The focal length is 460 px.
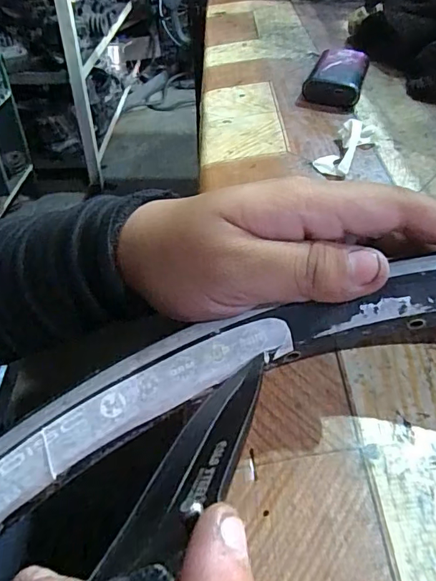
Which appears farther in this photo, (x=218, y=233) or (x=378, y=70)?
(x=378, y=70)

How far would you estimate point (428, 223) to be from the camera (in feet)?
0.533

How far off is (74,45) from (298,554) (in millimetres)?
1508

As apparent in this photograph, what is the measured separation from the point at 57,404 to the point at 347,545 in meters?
0.102

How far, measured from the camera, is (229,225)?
0.537 feet

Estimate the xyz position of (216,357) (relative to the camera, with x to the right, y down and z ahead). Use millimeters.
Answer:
(1, 20, 178)

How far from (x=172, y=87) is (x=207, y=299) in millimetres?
2468

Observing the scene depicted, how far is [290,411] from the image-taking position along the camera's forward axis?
18.6cm

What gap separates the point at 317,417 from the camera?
0.596 ft

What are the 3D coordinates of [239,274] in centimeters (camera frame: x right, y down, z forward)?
(0.8, -0.8, 16.2)

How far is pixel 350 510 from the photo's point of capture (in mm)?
161

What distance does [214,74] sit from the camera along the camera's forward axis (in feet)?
1.382

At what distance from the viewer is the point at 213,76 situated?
419 mm

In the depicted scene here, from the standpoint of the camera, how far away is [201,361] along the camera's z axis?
0.585 ft

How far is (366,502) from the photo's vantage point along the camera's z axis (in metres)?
0.162

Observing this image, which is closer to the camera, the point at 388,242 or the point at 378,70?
the point at 388,242

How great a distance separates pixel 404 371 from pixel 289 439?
0.053 metres

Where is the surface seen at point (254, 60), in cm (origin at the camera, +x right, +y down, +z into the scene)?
(3.8, -23.9, 43.2)

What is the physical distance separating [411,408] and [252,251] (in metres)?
0.083
